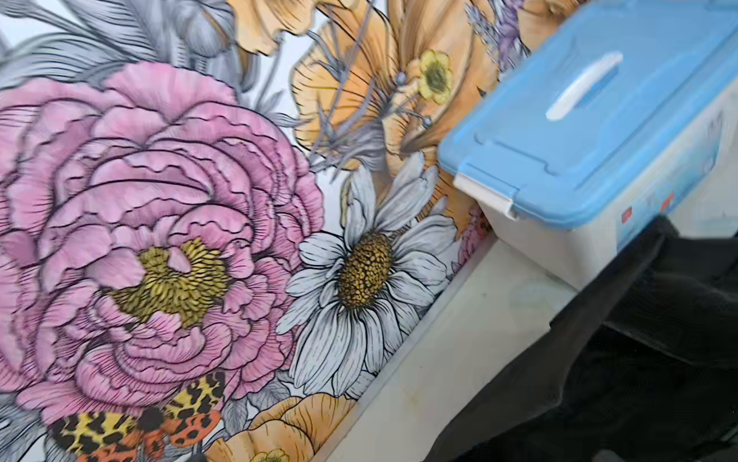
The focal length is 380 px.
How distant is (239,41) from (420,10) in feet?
0.710

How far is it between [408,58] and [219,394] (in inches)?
17.33

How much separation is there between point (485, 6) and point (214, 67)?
1.170ft

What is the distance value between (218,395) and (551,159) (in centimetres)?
45.9

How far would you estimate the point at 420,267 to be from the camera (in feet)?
1.946

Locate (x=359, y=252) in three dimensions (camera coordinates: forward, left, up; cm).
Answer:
(52.3, 1.1, -2.8)

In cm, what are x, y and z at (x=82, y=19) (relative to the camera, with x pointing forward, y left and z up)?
(32.1, 21.1, 14.6)

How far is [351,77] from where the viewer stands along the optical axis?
1.476ft

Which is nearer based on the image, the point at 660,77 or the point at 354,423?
the point at 660,77

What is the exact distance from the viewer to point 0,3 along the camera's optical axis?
11.67 inches

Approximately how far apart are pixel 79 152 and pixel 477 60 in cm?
46.0

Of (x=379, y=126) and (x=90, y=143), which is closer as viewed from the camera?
(x=90, y=143)

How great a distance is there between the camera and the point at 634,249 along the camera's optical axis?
0.186 metres

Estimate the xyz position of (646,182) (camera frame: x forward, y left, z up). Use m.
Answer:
(0.394, -0.300, 0.050)

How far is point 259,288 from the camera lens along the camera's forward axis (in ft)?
1.511

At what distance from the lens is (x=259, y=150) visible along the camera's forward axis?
1.373 feet

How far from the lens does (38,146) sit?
1.067ft

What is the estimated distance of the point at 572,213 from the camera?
1.148 ft

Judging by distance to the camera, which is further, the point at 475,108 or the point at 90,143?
the point at 475,108

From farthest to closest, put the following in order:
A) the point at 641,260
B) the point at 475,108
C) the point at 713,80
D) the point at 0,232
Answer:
the point at 475,108
the point at 713,80
the point at 0,232
the point at 641,260

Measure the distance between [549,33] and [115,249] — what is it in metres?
0.637

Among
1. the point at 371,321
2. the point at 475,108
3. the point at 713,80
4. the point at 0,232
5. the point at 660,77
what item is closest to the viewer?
the point at 0,232

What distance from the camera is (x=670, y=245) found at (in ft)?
0.578
